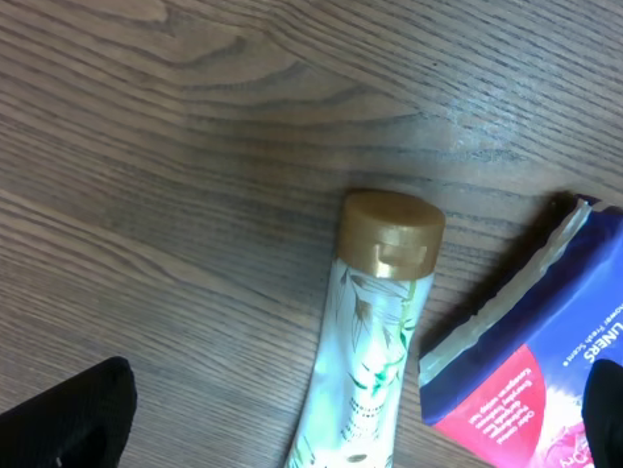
end effector approach distance the colourful packet (millimeters): 75
the leaf-printed tube L/R of the fingertips: right
